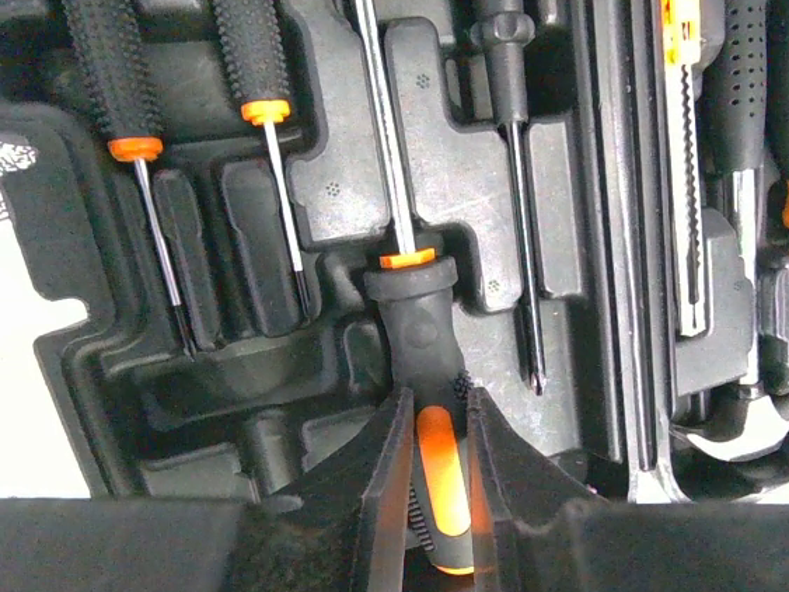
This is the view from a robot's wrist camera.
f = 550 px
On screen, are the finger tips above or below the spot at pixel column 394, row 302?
below

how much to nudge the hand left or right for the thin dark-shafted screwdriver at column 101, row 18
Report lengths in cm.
6.8 cm left

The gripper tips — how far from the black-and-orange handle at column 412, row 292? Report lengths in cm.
~3.1 cm

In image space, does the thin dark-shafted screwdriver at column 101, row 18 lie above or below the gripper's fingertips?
above

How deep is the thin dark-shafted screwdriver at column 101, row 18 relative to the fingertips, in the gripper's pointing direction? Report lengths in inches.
~1.5 in

